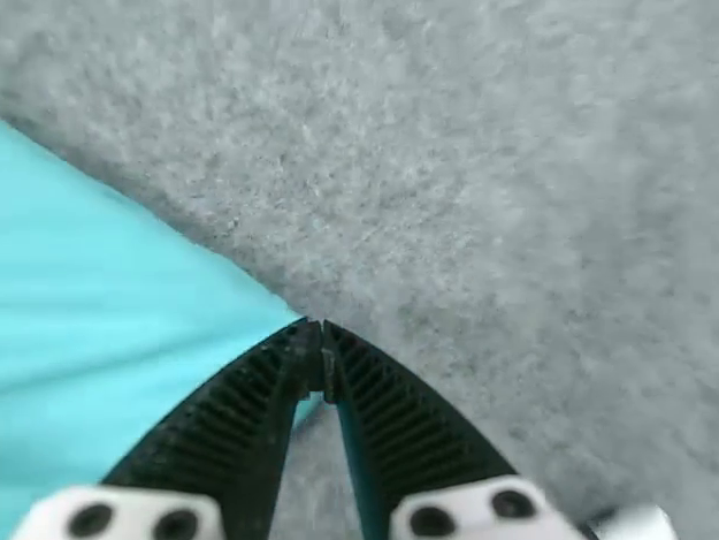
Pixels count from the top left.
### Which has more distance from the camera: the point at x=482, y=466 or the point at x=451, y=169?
the point at x=451, y=169

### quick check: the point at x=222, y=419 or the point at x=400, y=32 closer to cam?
the point at x=222, y=419

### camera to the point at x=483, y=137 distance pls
170 millimetres

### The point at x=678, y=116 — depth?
179 millimetres

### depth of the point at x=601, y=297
189 millimetres

